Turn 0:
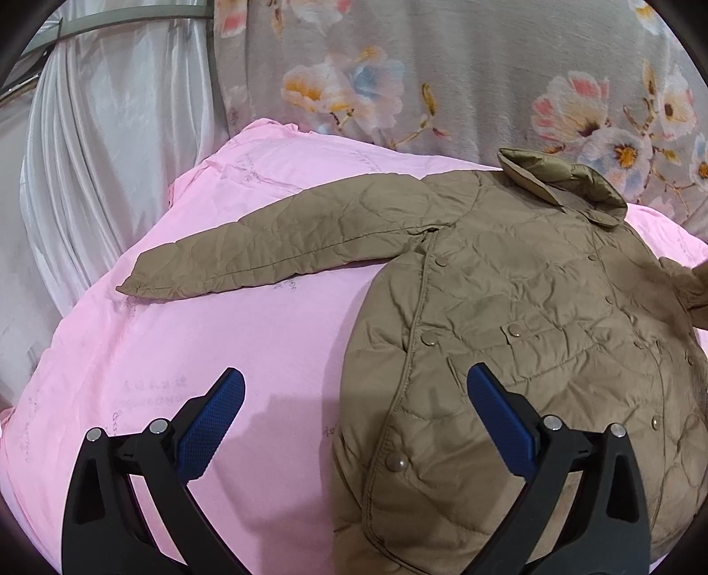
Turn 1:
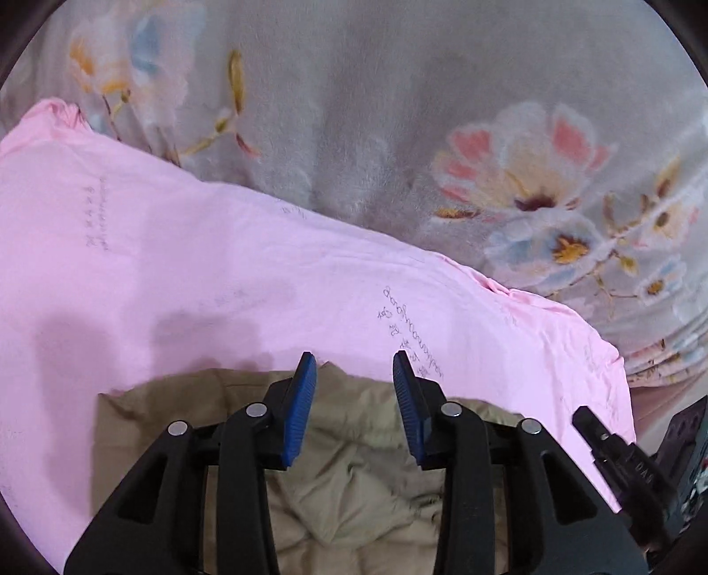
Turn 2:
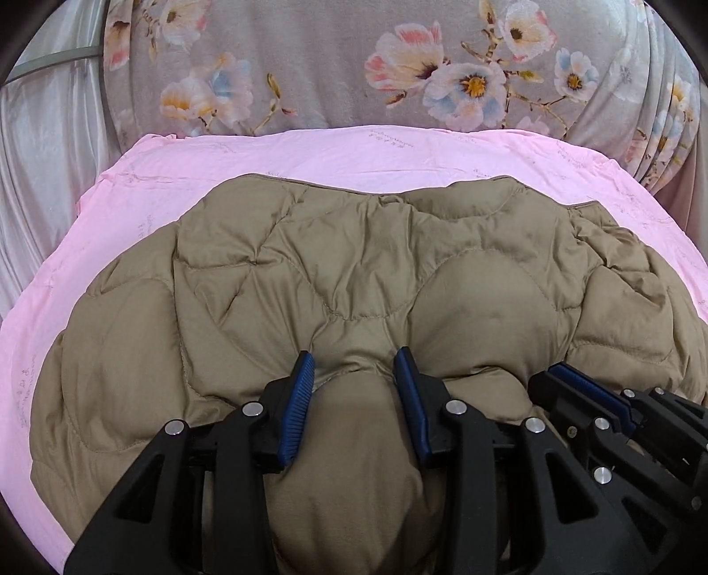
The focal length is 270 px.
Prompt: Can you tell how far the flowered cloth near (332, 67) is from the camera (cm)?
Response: 45.1 centimeters.

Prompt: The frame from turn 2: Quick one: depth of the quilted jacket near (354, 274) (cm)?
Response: 14.3 centimeters.

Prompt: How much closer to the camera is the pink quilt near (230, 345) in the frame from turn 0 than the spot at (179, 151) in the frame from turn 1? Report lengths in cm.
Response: 3.4 centimeters.

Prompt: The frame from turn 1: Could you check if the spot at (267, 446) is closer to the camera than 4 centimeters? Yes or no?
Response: No.

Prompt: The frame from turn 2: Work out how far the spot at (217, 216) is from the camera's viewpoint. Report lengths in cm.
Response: 16.0 centimeters.

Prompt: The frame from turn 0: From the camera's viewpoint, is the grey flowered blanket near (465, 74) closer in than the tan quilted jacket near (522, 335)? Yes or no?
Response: No.

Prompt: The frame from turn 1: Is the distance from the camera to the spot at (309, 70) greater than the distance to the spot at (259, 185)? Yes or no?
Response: No.

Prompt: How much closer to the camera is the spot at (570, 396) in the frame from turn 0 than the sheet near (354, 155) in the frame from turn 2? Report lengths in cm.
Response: 29.8 centimeters.

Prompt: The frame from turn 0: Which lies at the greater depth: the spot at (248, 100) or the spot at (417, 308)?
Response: The spot at (248, 100).

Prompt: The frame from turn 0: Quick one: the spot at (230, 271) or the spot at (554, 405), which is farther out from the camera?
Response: The spot at (230, 271).

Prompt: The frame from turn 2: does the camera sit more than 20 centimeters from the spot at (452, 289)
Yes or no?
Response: No.

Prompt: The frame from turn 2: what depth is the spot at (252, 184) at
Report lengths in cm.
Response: 18.6 centimeters.

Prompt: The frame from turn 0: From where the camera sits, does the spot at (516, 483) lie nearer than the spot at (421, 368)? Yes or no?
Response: Yes.

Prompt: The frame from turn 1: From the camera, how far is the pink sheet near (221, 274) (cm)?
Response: 22.8 centimeters.

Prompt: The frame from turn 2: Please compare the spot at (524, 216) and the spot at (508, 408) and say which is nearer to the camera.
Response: The spot at (508, 408).

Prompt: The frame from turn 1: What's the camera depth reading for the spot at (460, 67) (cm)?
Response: 15.5 centimeters.

